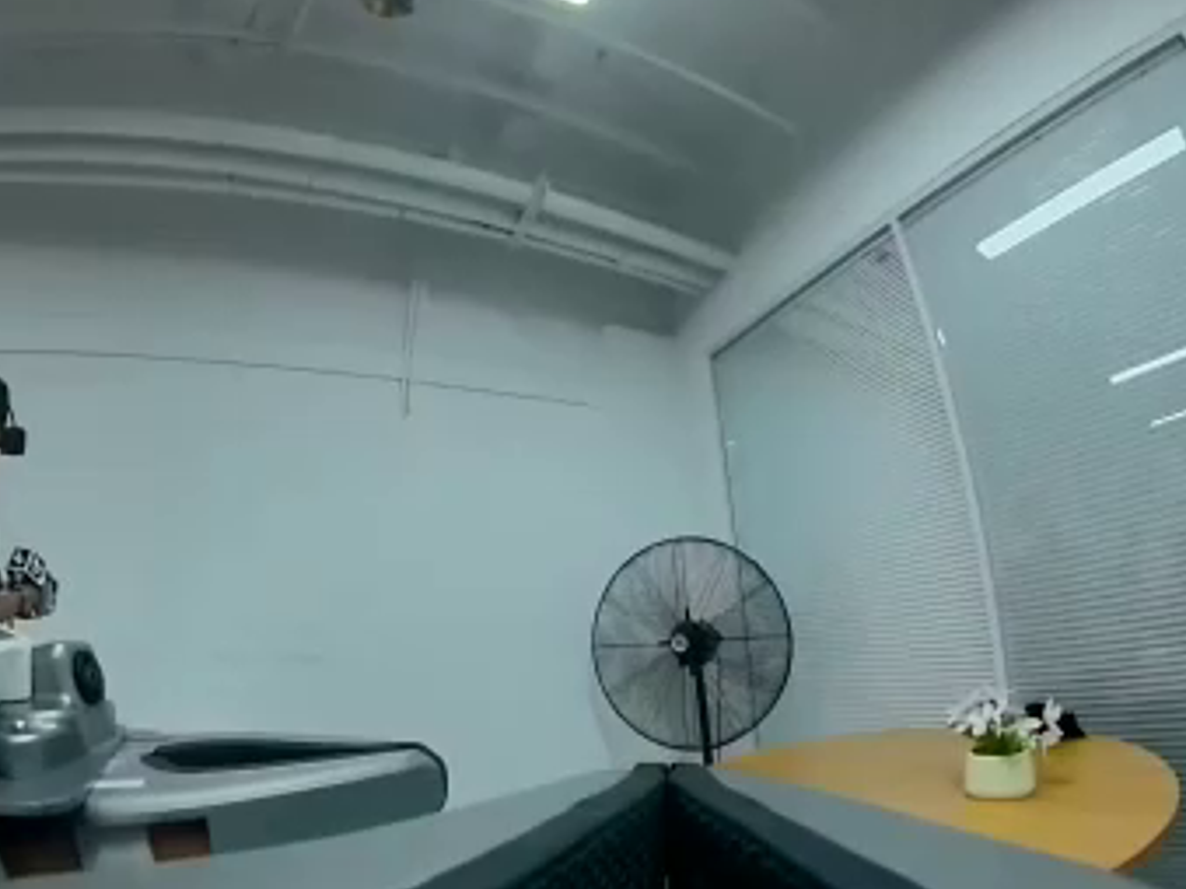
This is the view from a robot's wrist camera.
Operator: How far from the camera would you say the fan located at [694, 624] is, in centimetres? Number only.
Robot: 194.0
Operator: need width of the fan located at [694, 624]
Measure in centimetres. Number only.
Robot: 77.7
